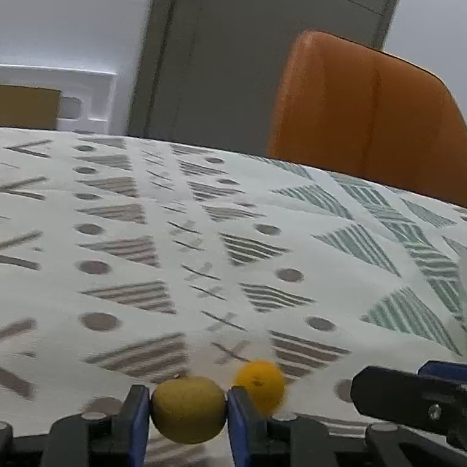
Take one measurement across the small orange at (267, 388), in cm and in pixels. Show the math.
Real size ≈ 2.4 cm
Edge pixels: (245, 363), (280, 403)
Size in the image = √((280 - 245)² + (403 - 363)²) = 53 px
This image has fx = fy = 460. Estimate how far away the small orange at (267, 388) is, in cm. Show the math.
Depth = focal length · real size / size in the image = 460 · 2.4 / 53 = 20.8 cm
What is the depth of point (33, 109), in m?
1.441
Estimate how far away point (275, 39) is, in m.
1.452
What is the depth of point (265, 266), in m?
0.295
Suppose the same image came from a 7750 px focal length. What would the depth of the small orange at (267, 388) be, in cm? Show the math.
Depth = focal length · real size / size in the image = 7750 · 2.4 / 53 = 350.9 cm
